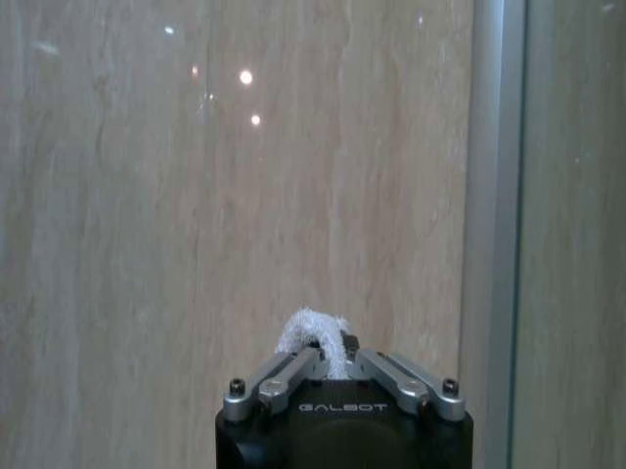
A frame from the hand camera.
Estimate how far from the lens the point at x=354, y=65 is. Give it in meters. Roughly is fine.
0.31
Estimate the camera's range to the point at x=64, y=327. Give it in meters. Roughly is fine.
0.28
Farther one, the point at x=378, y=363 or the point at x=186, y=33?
point at x=186, y=33
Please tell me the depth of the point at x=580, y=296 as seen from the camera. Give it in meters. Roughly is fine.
0.29
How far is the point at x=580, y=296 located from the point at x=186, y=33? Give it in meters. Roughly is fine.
0.41
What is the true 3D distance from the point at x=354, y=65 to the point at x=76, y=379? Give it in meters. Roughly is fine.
0.34
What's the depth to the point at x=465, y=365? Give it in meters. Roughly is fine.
0.31
